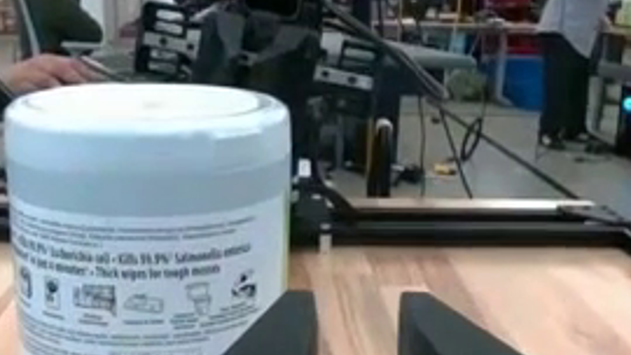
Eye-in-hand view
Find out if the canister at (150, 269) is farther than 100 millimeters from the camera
Yes
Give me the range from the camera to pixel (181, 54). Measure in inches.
~22.4 inches
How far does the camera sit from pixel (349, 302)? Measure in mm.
~638 millimeters
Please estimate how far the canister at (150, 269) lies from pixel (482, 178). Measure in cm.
~422.7 centimeters
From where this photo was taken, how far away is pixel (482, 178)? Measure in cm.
~434.1 centimeters
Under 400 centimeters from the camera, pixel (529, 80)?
No
